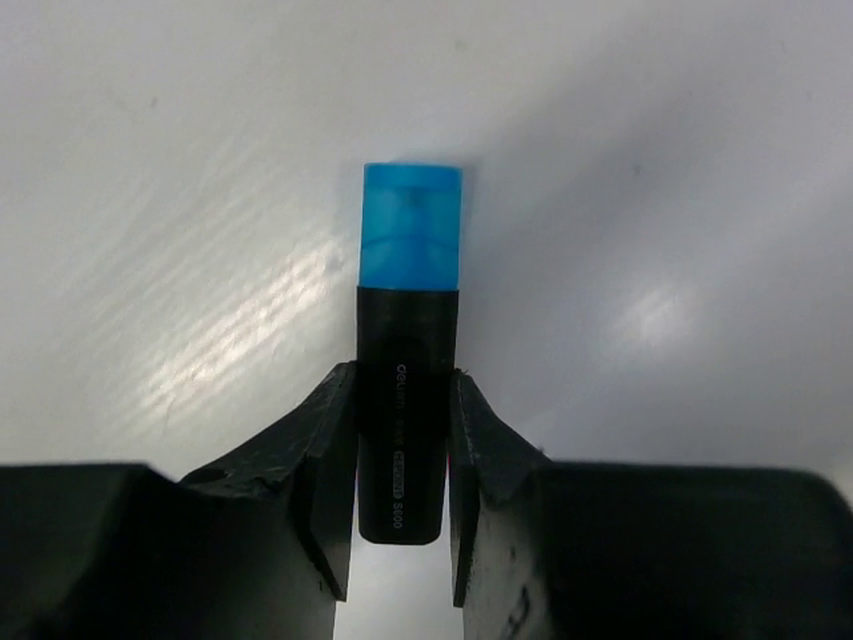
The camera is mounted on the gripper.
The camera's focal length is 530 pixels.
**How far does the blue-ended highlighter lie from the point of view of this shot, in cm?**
Approximately 13 cm

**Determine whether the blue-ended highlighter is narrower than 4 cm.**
Yes

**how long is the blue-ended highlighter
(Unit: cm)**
Approximately 10 cm

